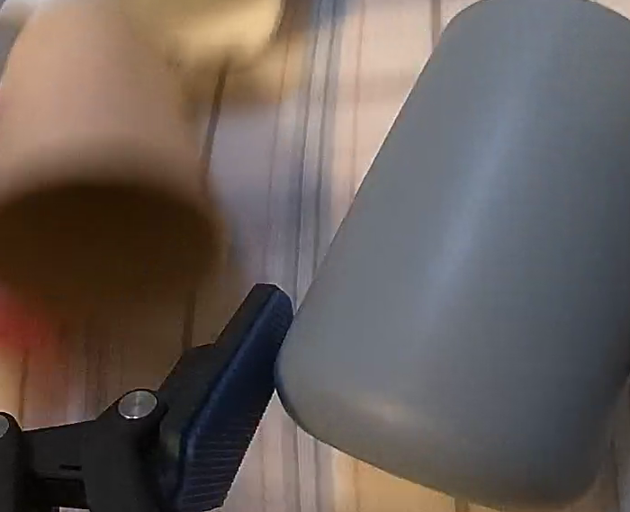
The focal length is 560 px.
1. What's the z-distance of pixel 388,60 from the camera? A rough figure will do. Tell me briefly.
20 cm.
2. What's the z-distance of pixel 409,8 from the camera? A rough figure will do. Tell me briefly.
20 cm.
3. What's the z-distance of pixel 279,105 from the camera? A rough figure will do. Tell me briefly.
21 cm.
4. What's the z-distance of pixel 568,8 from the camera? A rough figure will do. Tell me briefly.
10 cm.
